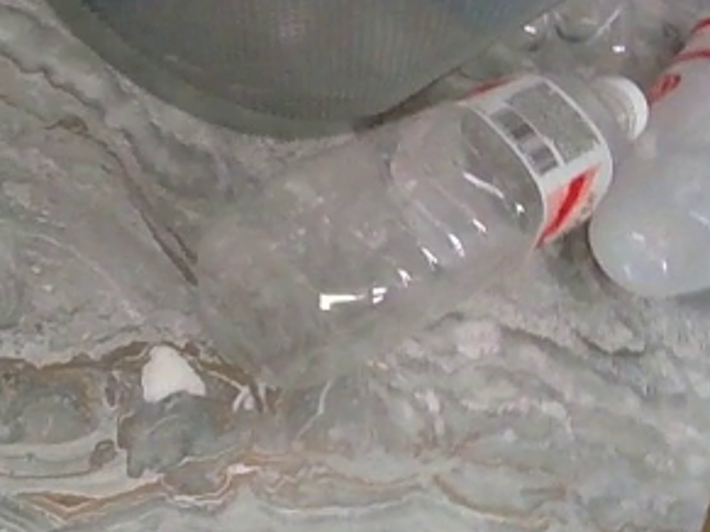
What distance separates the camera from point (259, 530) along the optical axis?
0.305 meters

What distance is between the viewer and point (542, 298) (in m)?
0.413

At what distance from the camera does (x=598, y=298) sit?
433 millimetres

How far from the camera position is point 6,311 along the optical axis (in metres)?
0.281

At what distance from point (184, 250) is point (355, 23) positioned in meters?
0.096

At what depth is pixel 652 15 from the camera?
0.545m

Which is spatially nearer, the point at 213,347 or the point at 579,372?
the point at 213,347

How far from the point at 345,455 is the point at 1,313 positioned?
0.411 ft

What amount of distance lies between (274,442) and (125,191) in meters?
0.097

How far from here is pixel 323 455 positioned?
0.328m

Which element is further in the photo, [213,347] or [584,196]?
[584,196]

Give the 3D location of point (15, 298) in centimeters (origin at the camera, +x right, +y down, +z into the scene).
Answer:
(-10.4, 1.0, 28.4)

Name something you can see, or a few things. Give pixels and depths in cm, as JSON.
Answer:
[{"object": "crushed red-labelled bottle", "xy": [452, 203], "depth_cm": 31.6}, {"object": "red-capped bottle", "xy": [677, 196], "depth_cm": 38.8}]

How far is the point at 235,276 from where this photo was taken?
29.2 cm

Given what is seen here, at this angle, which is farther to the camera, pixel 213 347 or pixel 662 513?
pixel 662 513

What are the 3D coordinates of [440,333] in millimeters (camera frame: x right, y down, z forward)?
(31, 25, 376)

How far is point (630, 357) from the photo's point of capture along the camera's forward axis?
431mm

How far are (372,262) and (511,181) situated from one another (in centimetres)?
7.3
